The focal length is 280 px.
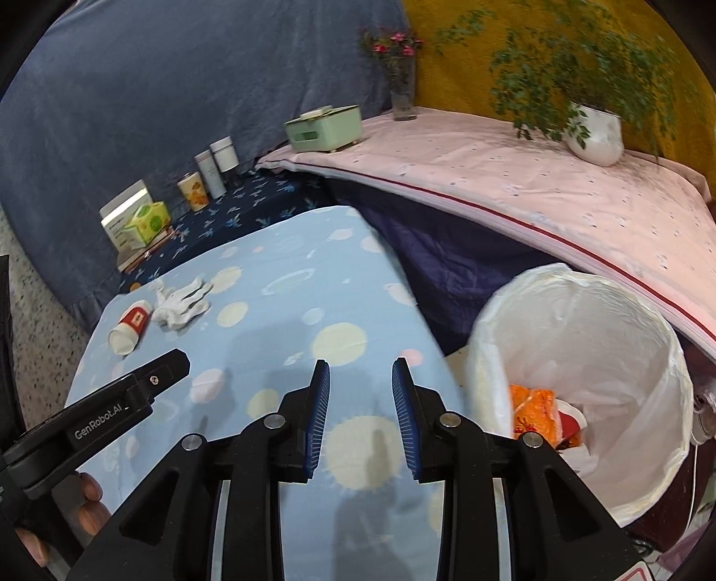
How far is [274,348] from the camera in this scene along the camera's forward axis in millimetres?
275

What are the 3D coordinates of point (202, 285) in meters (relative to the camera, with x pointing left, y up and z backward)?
(0.252, 0.025, -0.395)

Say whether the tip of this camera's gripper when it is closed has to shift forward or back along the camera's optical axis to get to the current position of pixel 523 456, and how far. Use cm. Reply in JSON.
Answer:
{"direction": "back", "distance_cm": 7.1}

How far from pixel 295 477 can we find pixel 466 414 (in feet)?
0.523

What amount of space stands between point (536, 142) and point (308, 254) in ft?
2.100

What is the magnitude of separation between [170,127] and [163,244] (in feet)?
1.427

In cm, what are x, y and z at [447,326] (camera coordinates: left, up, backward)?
(-26.6, -7.7, -81.2)

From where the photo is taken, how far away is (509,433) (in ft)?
0.508

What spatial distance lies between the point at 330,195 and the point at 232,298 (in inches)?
22.86

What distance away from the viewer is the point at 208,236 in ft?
2.086

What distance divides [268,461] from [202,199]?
102.9 centimetres

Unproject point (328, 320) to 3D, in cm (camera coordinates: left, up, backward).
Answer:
(3.3, -2.0, -28.7)

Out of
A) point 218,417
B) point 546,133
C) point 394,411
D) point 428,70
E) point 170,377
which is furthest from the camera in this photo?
point 428,70

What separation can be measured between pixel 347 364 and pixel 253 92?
3.424 feet

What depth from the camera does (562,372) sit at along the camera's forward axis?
30.5 centimetres

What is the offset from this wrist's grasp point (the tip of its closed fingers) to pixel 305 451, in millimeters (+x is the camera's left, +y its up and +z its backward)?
(16, -6, 60)

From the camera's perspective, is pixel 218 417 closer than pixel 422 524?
No

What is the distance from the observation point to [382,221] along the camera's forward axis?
2.561 ft

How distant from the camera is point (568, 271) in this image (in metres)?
0.231

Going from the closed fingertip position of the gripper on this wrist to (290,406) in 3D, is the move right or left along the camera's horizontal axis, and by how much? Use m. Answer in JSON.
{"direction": "left", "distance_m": 0.025}

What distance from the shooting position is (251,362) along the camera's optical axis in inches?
10.51

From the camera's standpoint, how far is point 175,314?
0.322 metres

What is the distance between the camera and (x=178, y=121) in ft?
2.169

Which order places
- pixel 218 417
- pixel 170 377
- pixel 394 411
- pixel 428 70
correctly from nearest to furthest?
pixel 170 377 < pixel 394 411 < pixel 218 417 < pixel 428 70

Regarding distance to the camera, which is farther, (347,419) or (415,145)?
(415,145)

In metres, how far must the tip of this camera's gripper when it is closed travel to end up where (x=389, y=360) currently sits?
0.111

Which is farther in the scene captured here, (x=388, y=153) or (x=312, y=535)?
(x=388, y=153)
